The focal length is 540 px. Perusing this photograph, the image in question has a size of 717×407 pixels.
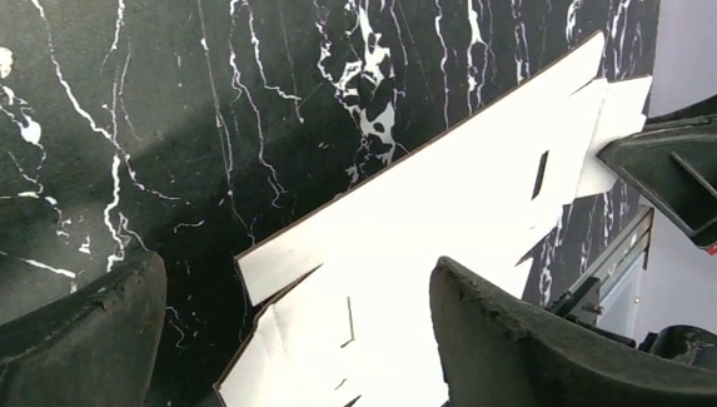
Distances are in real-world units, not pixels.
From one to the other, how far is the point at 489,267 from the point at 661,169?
0.345 ft

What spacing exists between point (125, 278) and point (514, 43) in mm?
332

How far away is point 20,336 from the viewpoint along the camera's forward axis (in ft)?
0.262

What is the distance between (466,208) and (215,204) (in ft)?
0.336

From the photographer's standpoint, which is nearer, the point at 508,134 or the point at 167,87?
the point at 167,87

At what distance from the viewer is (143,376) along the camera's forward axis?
0.119 metres

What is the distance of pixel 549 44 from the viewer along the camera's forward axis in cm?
42.3

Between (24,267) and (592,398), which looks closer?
(592,398)

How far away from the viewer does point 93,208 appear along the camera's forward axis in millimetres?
173

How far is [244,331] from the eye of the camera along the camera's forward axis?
23.7cm

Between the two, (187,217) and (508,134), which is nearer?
(187,217)

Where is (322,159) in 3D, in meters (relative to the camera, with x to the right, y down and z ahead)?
(-0.018, -0.021, 0.254)

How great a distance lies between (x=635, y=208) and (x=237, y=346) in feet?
2.020

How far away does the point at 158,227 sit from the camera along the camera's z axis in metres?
0.193

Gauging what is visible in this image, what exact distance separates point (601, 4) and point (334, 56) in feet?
1.126

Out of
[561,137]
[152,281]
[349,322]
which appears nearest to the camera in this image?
[152,281]

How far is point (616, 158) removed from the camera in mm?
281

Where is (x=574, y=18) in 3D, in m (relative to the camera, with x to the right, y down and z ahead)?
(0.172, -0.149, 0.449)

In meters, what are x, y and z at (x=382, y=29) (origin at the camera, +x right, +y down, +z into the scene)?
(0.011, -0.086, 0.269)

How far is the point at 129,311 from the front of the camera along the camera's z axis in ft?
0.361

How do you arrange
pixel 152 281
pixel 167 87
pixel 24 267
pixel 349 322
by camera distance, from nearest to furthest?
1. pixel 152 281
2. pixel 24 267
3. pixel 167 87
4. pixel 349 322

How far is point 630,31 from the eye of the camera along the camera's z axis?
0.562 meters

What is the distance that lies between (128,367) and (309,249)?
0.240ft
